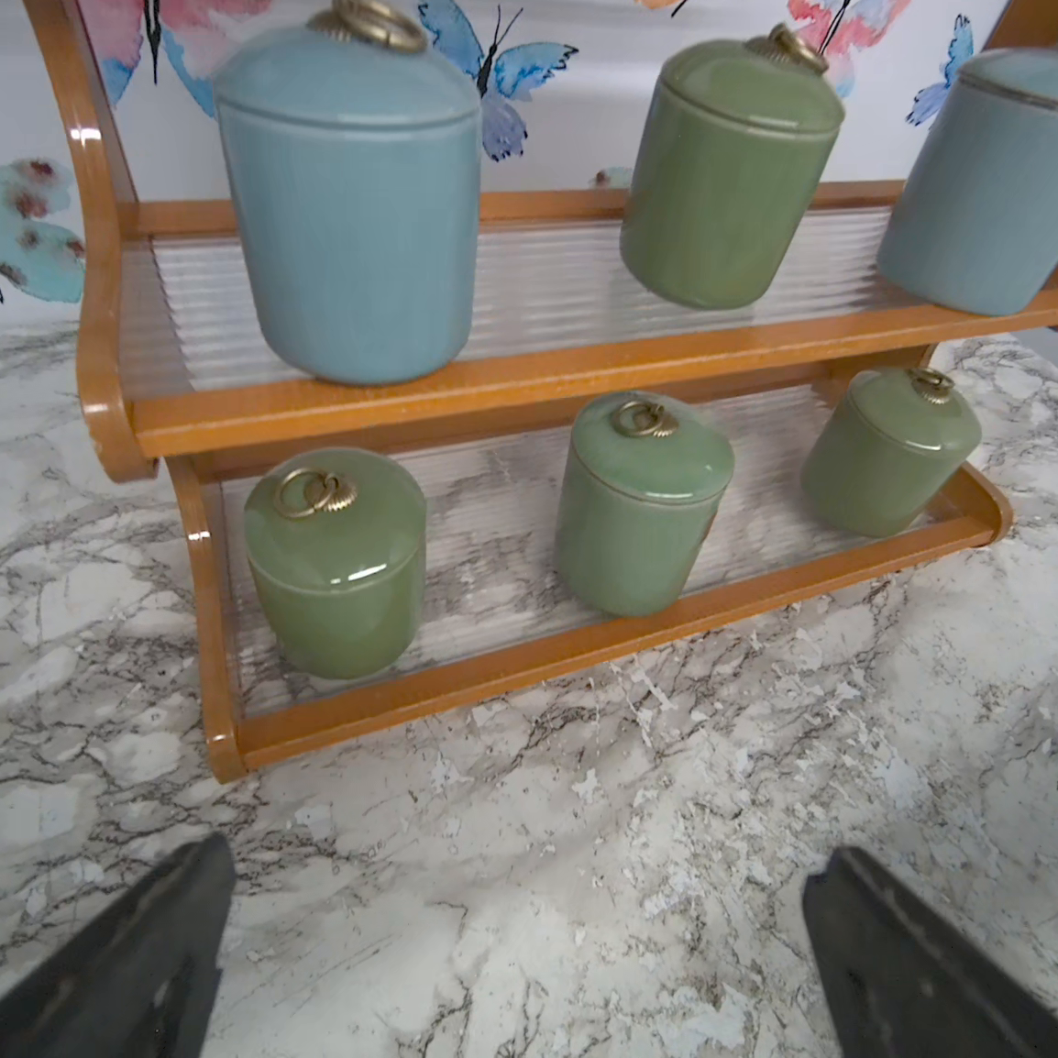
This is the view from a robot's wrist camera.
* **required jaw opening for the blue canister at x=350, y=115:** 7.0 cm
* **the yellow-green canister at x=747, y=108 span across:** 7.2 cm
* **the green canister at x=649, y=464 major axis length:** 10.6 cm
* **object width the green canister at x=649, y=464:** 7.3 cm
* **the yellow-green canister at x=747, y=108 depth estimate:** 22.5 cm
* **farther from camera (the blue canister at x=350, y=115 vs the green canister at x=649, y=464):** The green canister
